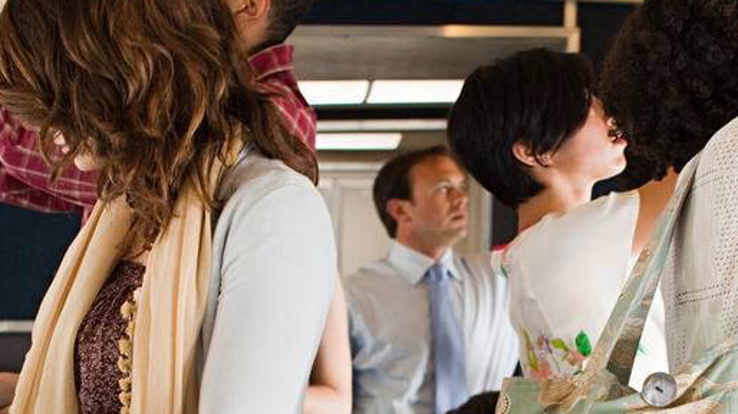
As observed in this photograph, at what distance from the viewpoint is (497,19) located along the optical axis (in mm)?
4330

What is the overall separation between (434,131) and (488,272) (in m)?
2.20

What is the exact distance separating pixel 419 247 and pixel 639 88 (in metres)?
2.22

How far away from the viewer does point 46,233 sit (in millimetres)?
4368

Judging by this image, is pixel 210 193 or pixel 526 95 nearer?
pixel 210 193

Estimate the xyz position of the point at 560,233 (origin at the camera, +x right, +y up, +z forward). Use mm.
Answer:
(319, -44, 1572)

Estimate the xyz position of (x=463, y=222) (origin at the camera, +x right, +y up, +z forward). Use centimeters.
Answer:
(34, -5, 345)

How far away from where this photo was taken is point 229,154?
4.04 ft

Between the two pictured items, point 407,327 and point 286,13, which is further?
point 407,327

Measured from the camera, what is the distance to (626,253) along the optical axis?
1.48m

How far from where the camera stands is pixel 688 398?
899mm

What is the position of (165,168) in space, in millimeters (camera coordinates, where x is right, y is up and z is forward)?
(-248, 46, 1192)

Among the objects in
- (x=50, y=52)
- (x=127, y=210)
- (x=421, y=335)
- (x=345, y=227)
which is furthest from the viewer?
(x=345, y=227)

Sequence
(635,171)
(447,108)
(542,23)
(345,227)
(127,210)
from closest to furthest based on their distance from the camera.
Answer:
(127,210)
(635,171)
(542,23)
(447,108)
(345,227)

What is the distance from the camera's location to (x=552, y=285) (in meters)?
1.56

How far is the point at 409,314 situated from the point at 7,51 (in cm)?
218

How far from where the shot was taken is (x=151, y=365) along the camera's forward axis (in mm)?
1161

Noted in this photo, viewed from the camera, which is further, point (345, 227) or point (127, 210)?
point (345, 227)

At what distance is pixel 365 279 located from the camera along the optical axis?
332 cm

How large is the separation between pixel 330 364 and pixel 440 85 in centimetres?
318

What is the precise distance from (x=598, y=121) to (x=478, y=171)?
10.3 inches

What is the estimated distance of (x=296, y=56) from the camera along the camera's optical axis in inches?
174

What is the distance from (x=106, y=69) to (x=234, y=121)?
183mm
